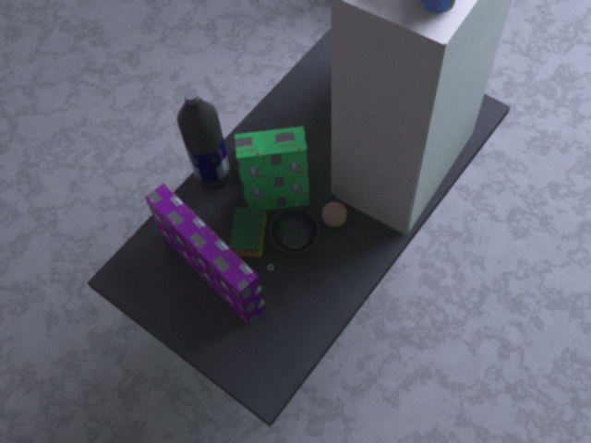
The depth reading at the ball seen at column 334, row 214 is 1.58 meters.
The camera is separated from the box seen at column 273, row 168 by 1.50 meters.
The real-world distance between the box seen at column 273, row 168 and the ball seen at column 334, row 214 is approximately 0.18 meters.
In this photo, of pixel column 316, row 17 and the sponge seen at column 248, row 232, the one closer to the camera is the sponge seen at column 248, row 232.
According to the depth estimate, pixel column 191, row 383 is 2.15 meters from the camera.
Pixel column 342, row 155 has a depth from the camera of 1.49 meters.
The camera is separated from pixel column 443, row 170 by 1.61 meters.
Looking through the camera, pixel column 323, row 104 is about 1.79 meters away.
